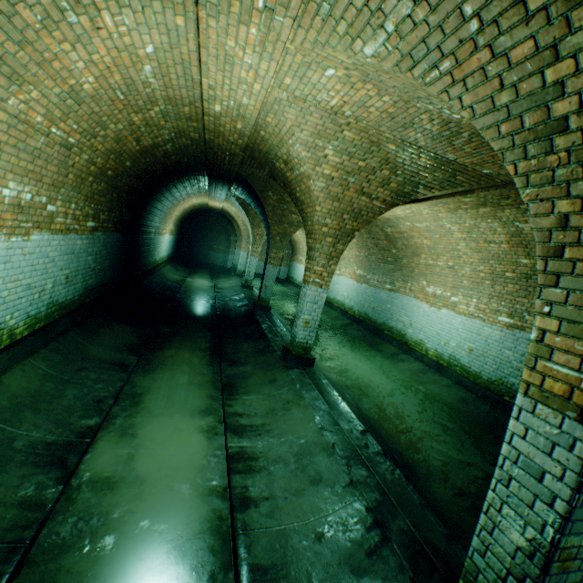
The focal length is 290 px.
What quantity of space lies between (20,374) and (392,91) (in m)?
5.89

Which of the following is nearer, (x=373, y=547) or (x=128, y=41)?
(x=373, y=547)

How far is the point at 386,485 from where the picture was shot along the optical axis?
3.43 m

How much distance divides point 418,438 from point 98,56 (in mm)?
7393

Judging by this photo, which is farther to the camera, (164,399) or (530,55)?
(164,399)

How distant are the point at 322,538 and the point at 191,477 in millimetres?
1638

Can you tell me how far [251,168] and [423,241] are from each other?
5.84 m

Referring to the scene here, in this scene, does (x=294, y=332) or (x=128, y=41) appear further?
(x=294, y=332)

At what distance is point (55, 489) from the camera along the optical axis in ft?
9.23

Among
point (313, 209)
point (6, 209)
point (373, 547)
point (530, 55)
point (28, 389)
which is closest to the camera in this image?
point (530, 55)

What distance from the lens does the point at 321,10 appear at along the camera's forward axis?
2.38 m

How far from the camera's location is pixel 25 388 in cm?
384

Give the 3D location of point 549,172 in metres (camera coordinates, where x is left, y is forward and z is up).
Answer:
(-1.61, 1.82, 0.74)

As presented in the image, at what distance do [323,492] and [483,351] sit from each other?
636cm

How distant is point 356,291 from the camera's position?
1430cm

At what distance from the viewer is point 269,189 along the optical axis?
9.24 m

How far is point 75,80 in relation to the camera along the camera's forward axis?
3.24m

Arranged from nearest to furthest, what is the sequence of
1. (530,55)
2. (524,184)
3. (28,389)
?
(530,55) → (524,184) → (28,389)

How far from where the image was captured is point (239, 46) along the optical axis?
9.58ft

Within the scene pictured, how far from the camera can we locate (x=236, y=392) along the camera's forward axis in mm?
5430

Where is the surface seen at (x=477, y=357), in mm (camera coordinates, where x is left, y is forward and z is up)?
(-4930, 7715, -1748)

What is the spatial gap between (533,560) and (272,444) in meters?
2.96

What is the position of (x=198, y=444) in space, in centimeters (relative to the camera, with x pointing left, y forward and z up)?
(129, 404, -213)
